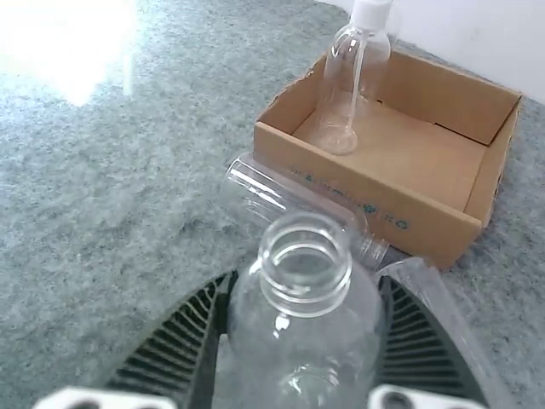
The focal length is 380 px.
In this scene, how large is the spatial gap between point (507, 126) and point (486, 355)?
0.18 metres

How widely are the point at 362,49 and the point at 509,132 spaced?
13.5 cm

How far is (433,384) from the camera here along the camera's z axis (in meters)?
0.08

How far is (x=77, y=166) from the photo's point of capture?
11.69 inches

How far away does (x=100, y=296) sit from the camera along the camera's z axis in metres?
0.23

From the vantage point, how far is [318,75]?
0.33 m

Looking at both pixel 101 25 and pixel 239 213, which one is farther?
pixel 101 25

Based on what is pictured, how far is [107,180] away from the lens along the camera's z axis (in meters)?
0.29

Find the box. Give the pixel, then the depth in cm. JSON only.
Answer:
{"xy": [375, 204], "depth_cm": 25.1}

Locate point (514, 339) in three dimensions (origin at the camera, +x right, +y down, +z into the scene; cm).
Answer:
(14.9, 8.5, 24.4)

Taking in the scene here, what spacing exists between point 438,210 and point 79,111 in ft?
0.99

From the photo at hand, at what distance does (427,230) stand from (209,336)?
181 mm

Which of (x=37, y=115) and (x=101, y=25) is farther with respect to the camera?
(x=101, y=25)

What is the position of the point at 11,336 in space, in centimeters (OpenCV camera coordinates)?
(-15.2, 7.4, 21.6)

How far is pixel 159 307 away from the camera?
23.4 cm

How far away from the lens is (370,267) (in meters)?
0.25

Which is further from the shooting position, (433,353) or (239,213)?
(239,213)

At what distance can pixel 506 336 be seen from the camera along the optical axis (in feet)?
0.80

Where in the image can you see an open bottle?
[301,290]
